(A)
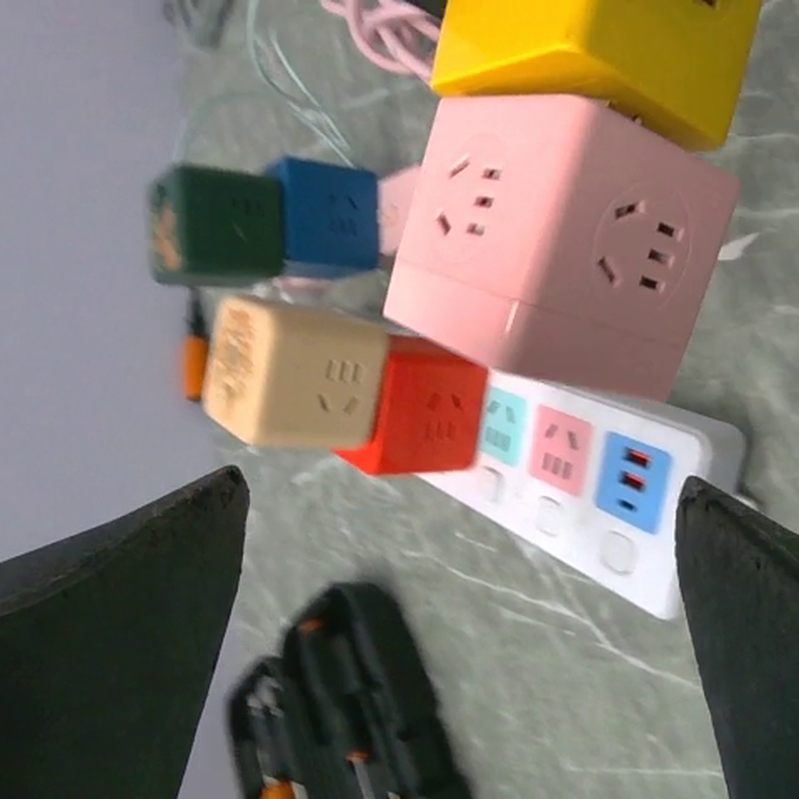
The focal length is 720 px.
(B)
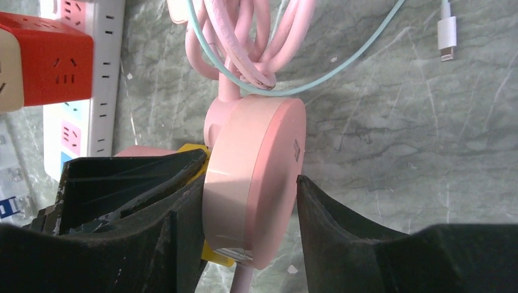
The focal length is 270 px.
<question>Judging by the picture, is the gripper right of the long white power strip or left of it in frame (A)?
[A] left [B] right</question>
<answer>A</answer>
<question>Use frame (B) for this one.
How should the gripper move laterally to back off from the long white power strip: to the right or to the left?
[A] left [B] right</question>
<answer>B</answer>
